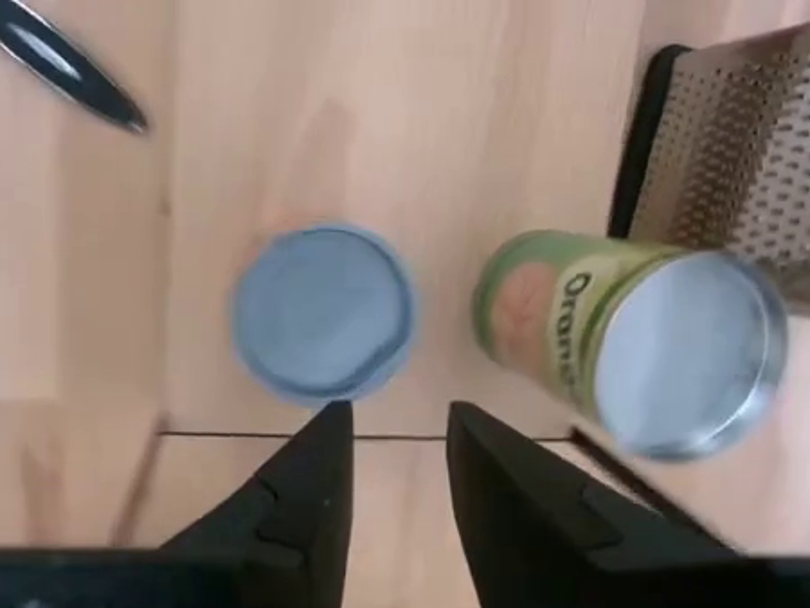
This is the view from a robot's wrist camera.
To slide the metal grater to the nearest side edge of the photo, which way should it move, left or right?
Answer: right
After a horizontal flip (left swapped with right), which half of the image would the metal grater be in, left or right?
Answer: left
